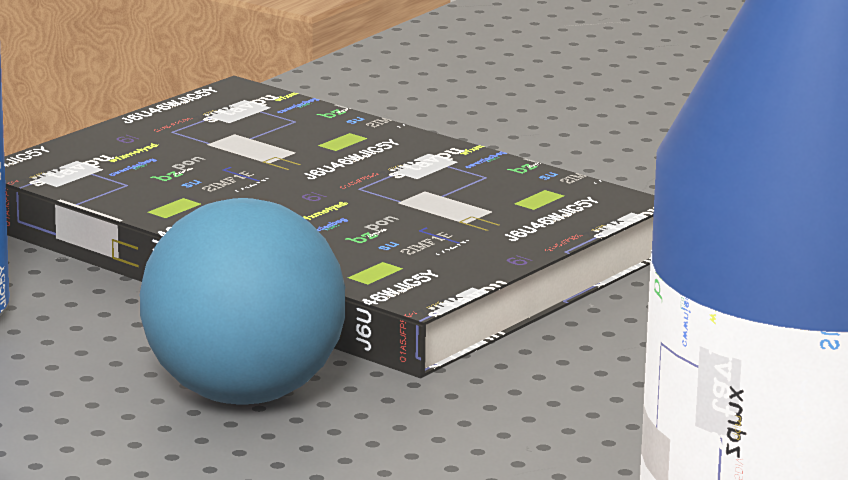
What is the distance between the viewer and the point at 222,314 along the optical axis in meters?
0.801

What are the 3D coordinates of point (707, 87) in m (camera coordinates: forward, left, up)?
(0.577, -0.054, 0.029)

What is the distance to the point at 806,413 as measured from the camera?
22.48 inches

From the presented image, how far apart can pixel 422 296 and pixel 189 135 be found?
15.4 cm

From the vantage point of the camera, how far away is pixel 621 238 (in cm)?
92.2

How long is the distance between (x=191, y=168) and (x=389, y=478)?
0.198 meters

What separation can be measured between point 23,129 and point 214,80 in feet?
0.787

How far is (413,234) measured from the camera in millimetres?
909

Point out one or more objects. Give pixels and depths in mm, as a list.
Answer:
- ball [242,301]: 801 mm

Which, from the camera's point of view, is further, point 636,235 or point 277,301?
point 636,235

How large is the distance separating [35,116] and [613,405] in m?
1.946

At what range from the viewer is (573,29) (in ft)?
3.801

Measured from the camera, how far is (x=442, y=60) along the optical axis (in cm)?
112.0

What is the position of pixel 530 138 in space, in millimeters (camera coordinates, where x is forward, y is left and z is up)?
(1042, -37, 35)

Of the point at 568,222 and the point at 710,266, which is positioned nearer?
the point at 710,266

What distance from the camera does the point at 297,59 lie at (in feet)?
8.333

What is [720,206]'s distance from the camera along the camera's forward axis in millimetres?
565

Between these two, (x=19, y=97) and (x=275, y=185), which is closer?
(x=275, y=185)
